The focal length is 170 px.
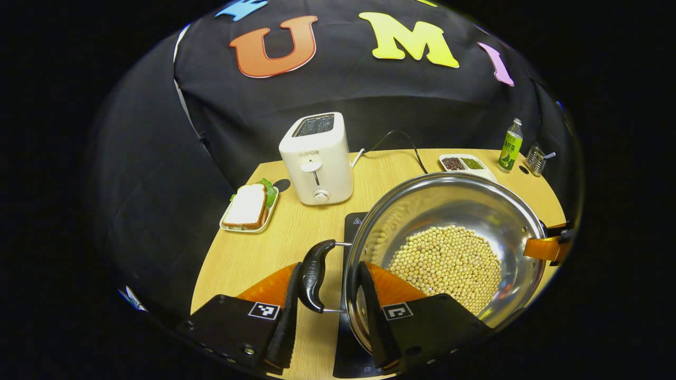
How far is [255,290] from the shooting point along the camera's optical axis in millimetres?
86

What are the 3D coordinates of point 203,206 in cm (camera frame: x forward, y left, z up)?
(52.0, 53.4, -5.8)

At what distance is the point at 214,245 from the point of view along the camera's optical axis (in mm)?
285

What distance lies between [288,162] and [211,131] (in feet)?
1.660

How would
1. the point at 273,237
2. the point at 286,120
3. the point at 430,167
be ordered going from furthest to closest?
the point at 286,120 > the point at 430,167 > the point at 273,237

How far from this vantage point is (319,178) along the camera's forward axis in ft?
0.957

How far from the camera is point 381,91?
427mm

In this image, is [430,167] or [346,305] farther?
[430,167]

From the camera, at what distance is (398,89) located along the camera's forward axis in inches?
16.53

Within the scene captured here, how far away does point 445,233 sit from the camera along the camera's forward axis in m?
0.198

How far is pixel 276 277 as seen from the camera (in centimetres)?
10.9

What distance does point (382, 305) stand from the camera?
0.073 meters

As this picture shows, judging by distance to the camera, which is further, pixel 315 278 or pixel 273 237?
pixel 273 237

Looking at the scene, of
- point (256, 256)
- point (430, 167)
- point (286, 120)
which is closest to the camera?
point (256, 256)

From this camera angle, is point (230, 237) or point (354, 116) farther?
point (354, 116)

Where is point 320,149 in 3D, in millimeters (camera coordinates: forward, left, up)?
(252, 25, 78)

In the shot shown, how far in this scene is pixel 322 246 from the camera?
0.486 ft

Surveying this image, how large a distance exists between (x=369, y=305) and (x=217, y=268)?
315mm

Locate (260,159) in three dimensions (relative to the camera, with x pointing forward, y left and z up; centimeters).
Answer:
(59.4, 29.3, 15.3)

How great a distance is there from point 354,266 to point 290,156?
21.3 cm

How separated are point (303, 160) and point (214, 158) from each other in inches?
22.38

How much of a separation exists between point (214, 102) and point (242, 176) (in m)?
0.380

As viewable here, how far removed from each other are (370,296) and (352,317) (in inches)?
1.31
